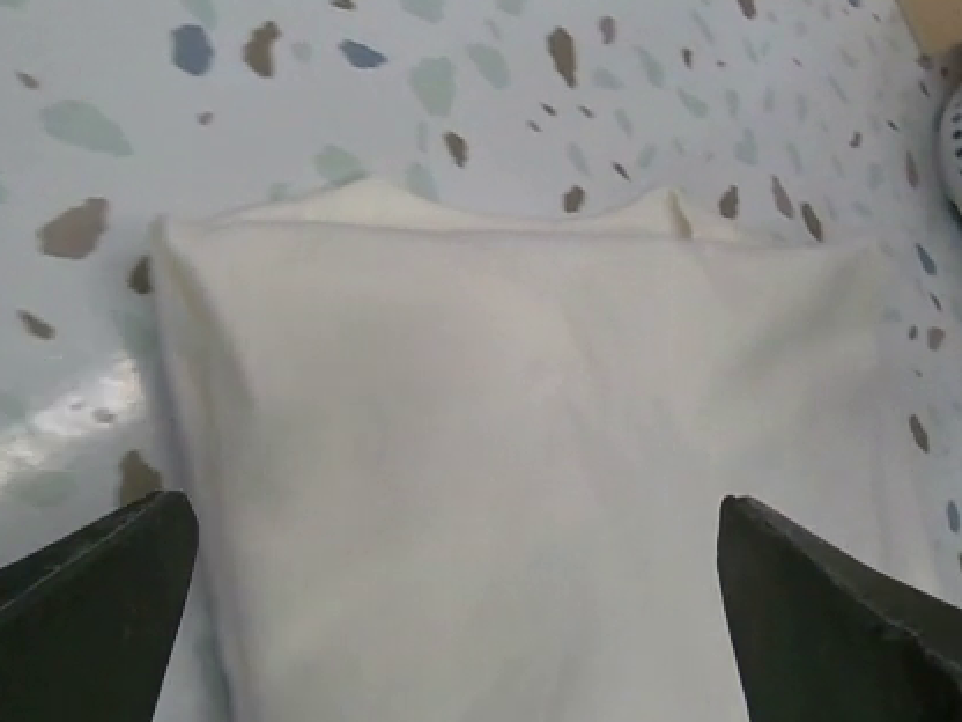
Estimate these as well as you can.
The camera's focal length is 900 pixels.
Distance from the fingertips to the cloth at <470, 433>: five inches.
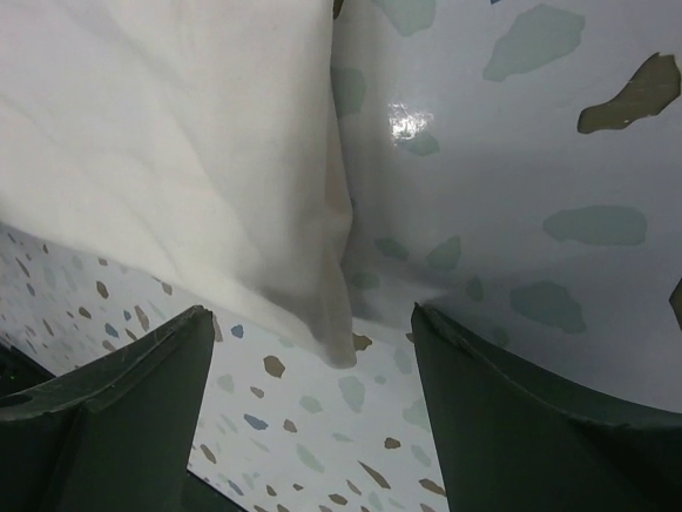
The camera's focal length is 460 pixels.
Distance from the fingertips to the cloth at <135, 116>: four inches.
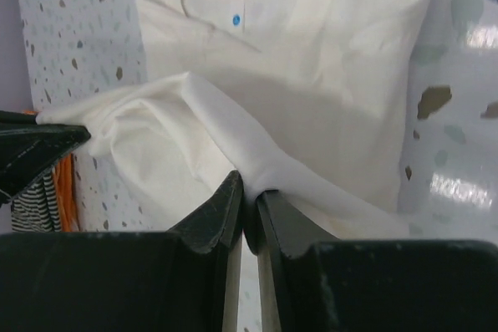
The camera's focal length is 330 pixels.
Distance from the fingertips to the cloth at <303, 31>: five inches.
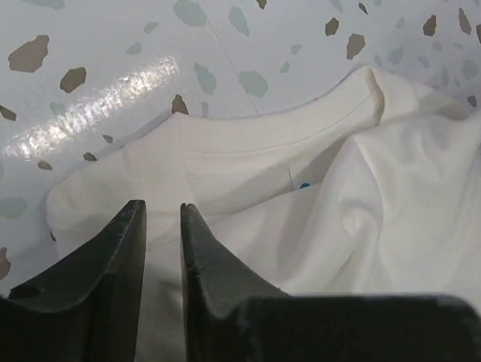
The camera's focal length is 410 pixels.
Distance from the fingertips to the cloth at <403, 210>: six inches.
